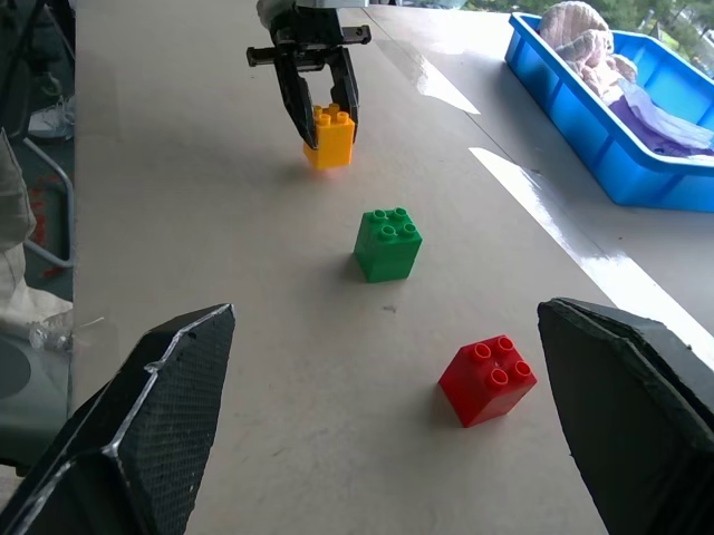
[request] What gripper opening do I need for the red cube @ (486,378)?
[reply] Around 4.5cm across.
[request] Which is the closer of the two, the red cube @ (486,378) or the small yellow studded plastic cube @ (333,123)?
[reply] Closer: the red cube
